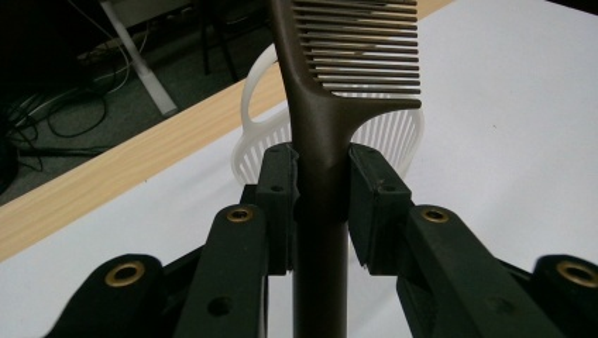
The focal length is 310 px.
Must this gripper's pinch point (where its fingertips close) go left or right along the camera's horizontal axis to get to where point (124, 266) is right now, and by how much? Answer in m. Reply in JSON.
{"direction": "left", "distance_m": 0.045}

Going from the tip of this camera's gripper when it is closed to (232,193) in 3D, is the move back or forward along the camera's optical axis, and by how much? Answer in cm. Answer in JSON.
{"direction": "forward", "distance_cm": 18.5}

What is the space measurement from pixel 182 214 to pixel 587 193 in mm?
361

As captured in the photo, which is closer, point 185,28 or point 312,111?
point 312,111

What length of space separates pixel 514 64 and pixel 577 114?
9.6 centimetres

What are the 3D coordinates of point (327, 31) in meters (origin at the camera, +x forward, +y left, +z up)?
(0.099, -0.009, 0.045)

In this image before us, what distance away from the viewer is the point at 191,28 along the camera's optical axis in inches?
70.35

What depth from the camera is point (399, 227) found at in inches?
3.07

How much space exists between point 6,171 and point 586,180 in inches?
66.06

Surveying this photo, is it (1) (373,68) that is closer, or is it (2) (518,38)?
(1) (373,68)

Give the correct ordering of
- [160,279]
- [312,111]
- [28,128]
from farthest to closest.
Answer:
[28,128], [312,111], [160,279]

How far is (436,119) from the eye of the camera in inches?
12.98

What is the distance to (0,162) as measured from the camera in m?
1.178

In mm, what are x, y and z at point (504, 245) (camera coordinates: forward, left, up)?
(242, -163, -61)

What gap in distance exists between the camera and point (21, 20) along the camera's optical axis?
3.582ft

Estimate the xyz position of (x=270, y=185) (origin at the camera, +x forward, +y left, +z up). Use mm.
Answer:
(81, 8, -4)

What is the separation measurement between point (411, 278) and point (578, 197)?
0.937ft

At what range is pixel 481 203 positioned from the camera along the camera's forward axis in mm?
265

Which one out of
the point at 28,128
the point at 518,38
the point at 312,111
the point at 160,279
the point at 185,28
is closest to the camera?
the point at 160,279

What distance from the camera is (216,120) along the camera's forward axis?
15.32 inches

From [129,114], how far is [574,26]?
1494 mm

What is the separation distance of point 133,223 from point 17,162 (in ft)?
4.583

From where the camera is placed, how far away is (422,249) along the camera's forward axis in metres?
0.065

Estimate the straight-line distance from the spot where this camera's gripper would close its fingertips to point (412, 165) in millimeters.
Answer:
209

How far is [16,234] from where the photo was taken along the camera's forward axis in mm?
312

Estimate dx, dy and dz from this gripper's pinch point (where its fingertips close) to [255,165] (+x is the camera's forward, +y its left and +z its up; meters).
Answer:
(0.110, 0.041, 0.005)

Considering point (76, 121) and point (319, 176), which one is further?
point (76, 121)
